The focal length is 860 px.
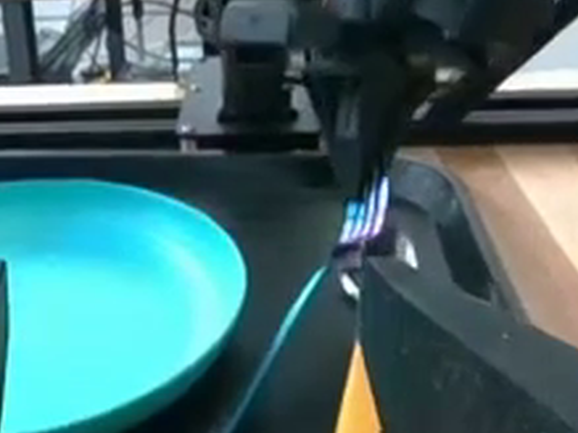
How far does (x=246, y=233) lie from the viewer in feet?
1.871

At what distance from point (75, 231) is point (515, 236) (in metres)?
0.275

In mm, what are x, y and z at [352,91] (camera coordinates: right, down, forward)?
(32, -68, 471)

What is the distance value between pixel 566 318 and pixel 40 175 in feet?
1.217

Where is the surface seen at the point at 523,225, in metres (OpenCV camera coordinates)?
(0.145, 0.005, 0.587)

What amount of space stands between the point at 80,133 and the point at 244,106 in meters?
0.137

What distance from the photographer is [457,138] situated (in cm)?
70.6

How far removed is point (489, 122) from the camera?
0.706m

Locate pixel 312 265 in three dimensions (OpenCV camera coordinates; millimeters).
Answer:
(12, 29, 534)

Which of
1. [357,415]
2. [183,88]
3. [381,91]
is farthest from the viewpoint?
[183,88]

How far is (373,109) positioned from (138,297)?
0.541 ft

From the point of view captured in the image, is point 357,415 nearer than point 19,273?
Yes

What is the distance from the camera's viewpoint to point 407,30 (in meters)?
0.448

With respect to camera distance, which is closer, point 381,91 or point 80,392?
point 80,392

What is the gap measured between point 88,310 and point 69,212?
0.297ft

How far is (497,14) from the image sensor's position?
0.427 meters

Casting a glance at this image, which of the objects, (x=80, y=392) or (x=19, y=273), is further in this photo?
(x=19, y=273)

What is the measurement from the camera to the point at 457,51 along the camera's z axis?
468 millimetres

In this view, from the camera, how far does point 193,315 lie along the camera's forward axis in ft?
1.490

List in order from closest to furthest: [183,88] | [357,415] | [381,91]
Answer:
[357,415]
[381,91]
[183,88]

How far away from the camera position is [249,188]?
635mm

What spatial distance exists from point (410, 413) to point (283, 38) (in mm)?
327

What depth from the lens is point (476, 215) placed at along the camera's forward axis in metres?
0.556
